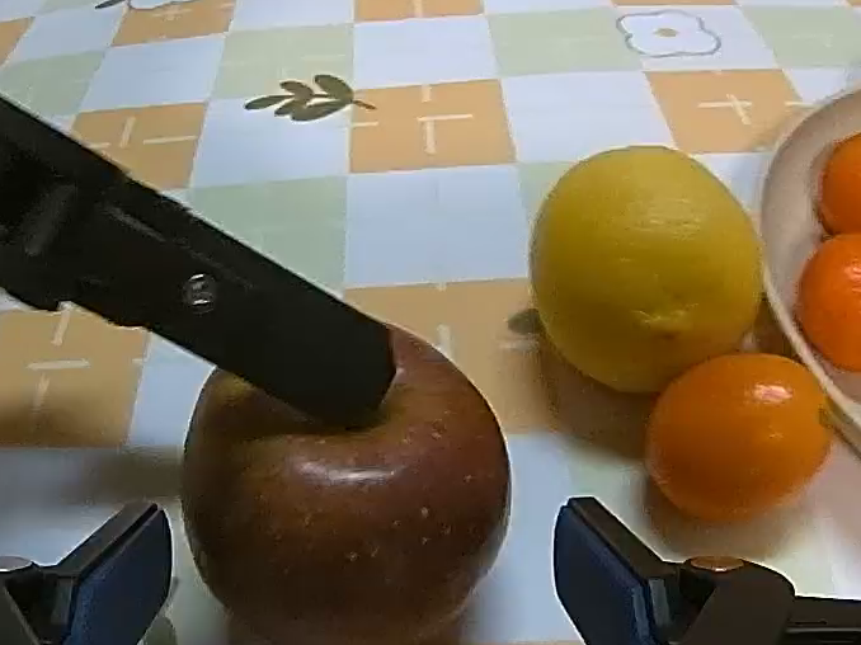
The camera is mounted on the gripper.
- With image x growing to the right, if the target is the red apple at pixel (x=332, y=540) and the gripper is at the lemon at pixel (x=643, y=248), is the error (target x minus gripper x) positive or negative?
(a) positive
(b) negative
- (b)
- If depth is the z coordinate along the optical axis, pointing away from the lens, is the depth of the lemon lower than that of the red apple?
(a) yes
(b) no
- (b)
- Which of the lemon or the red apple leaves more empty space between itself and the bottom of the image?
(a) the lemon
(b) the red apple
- (a)
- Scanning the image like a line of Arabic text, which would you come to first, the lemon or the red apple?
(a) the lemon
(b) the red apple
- (a)
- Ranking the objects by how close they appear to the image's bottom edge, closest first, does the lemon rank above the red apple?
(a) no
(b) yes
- (a)
